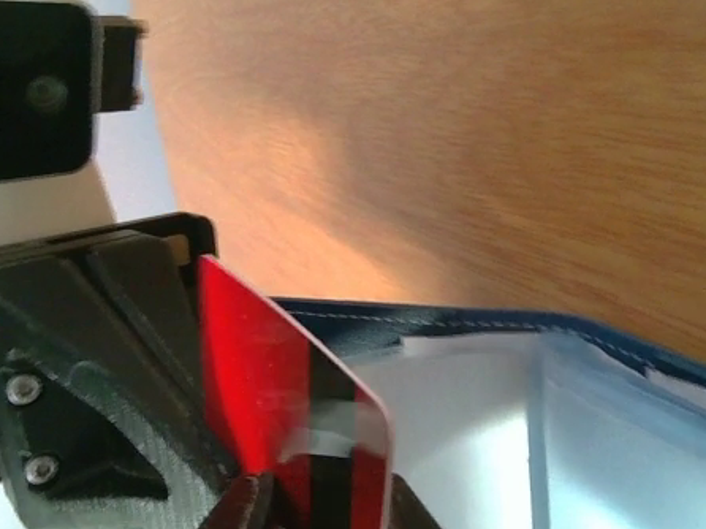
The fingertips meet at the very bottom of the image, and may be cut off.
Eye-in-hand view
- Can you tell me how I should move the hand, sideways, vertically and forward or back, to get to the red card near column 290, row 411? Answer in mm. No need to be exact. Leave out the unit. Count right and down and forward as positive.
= [-4, -18, +0]
